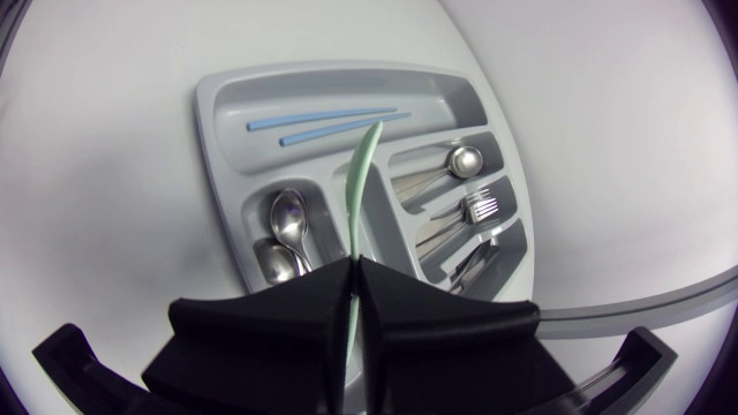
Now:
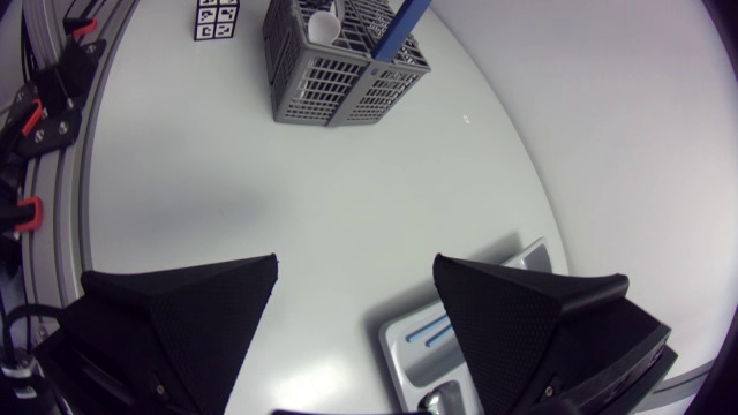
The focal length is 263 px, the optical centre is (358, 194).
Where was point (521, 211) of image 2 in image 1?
[444, 65]
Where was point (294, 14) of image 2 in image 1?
out of view
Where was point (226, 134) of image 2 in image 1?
out of view
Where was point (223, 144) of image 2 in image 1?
out of view
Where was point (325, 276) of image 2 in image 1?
[160, 52]
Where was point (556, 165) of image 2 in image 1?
[492, 42]
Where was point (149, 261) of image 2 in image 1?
out of view
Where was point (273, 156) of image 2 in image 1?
out of view
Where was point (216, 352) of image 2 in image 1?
on the gripper
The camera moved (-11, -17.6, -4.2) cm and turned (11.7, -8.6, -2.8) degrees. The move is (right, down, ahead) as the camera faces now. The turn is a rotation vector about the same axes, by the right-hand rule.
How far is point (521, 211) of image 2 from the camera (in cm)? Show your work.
Same point in image 1: (444, 65)
Lens distortion: too large to triangulate
Depth ~ 47.7 cm
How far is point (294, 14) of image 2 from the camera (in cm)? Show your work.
Same point in image 1: out of view, so can't triangulate
Depth ~ 20.1 cm
